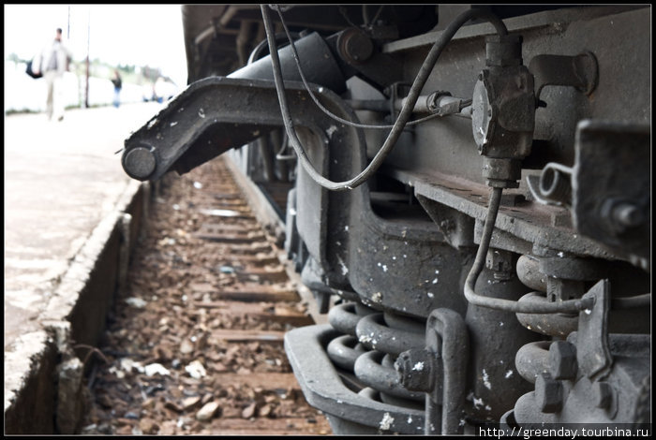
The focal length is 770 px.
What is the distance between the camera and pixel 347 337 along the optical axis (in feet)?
10.2

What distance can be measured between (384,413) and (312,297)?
3.00 meters

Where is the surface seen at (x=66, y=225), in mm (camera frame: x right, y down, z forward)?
(-2028, 40, 6000)

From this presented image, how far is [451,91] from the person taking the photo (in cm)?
234

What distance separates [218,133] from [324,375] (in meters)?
0.92

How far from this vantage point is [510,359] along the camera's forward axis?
218cm

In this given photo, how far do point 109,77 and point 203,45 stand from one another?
35.6 meters

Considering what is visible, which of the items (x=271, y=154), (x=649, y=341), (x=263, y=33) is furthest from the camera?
(x=271, y=154)

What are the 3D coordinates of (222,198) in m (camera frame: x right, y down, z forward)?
(-1.46, -0.29, 10.73)

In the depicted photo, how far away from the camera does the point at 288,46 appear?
285cm

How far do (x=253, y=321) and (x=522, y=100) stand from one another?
3.90 meters

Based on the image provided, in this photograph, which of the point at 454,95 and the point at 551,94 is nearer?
the point at 551,94

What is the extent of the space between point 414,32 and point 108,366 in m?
2.56

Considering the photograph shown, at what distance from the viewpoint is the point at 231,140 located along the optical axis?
8.65 ft

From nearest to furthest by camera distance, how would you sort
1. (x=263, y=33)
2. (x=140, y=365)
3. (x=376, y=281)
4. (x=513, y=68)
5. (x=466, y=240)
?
(x=513, y=68)
(x=466, y=240)
(x=376, y=281)
(x=140, y=365)
(x=263, y=33)

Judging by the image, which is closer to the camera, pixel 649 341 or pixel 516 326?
pixel 649 341

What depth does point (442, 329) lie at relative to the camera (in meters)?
2.24

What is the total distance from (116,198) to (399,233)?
17.8ft

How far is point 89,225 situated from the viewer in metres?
6.05

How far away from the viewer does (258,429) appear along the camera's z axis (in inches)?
142

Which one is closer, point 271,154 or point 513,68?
point 513,68

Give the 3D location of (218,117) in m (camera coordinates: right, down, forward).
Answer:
(-0.35, -0.32, 2.45)

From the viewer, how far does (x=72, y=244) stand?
5.21m
